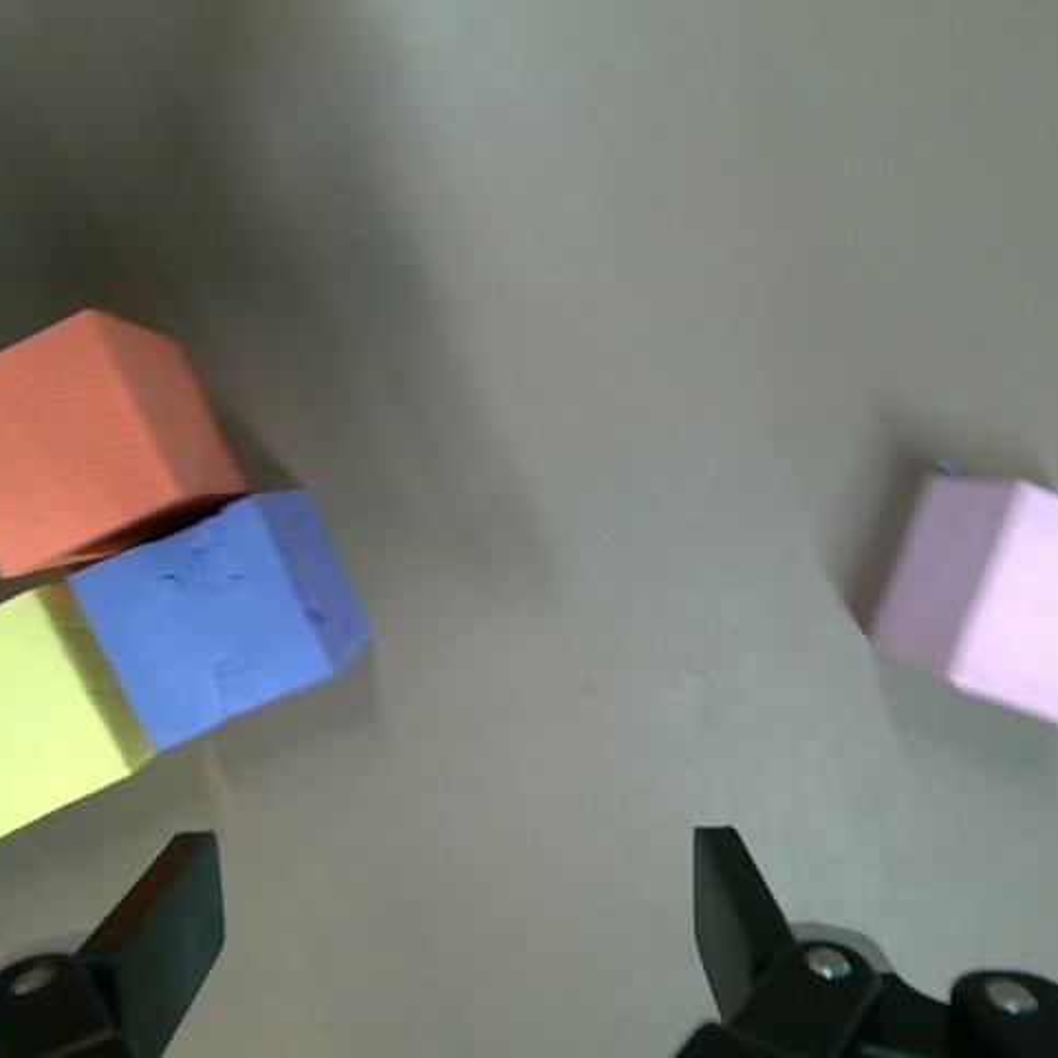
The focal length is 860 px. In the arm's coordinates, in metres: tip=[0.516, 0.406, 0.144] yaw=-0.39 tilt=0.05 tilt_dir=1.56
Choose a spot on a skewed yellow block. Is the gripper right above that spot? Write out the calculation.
Skewed yellow block: at (12, 721)
Where the gripper would land: (488, 665)
Gap right in the image: about -0.137 m
Gap up in the image: about 0.000 m
Image right, in the arm's axes = (cos(yaw), sin(yaw)) = (cos(-0.39), sin(-0.39)) = (0.925, -0.380)
Image up, in the arm's axes = (-sin(yaw), cos(yaw)) = (0.380, 0.925)
Move = gap right * image right + gap up * image up = -0.137 * (0.925, -0.380) + 0.000 * (0.380, 0.925) = (-0.127, 0.052) m
New position = tip + move = (0.516, 0.406) + (-0.127, 0.052) = (0.389, 0.458) m
Distance to move = sqrt((-0.127)^2 + 0.052^2) = 0.137 m
Lined up (within 0.02 m)? 0.137 >= 0.02, so no
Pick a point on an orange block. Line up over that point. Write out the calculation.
Orange block: at (76, 439)
Where the gripper would land: (488, 665)
Gap right in the image: about -0.114 m
Gap up in the image: about 0.082 m
Image right, in the arm's axes = (cos(yaw), sin(yaw)) = (cos(-0.39), sin(-0.39)) = (0.925, -0.380)
Image up, in the arm's axes = (-sin(yaw), cos(yaw)) = (0.380, 0.925)
Move = gap right * image right + gap up * image up = -0.114 * (0.925, -0.380) + 0.082 * (0.380, 0.925) = (-0.074, 0.119) m
New position = tip + move = (0.516, 0.406) + (-0.074, 0.119) = (0.442, 0.525) m
Distance to move = sqrt((-0.074)^2 + 0.119^2) = 0.140 m
Already lined up (within 0.02 m)? 0.140 >= 0.02, so no
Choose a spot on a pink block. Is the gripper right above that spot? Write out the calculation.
Pink block: at (1050, 605)
Where the gripper would land: (488, 665)
Gap right in the image: about 0.169 m
Gap up in the image: about 0.029 m
Image right, in the arm's axes = (cos(yaw), sin(yaw)) = (cos(-0.39), sin(-0.39)) = (0.925, -0.380)
Image up, in the arm's axes = (-sin(yaw), cos(yaw)) = (0.380, 0.925)
Move = gap right * image right + gap up * image up = 0.169 * (0.925, -0.380) + 0.029 * (0.380, 0.925) = (0.167, -0.037) m
New position = tip + move = (0.516, 0.406) + (0.167, -0.037) = (0.683, 0.369) m
Distance to move = sqrt(0.167^2 + (-0.037)^2) = 0.171 m
Lined up (within 0.02 m)? 0.171 >= 0.02, so no
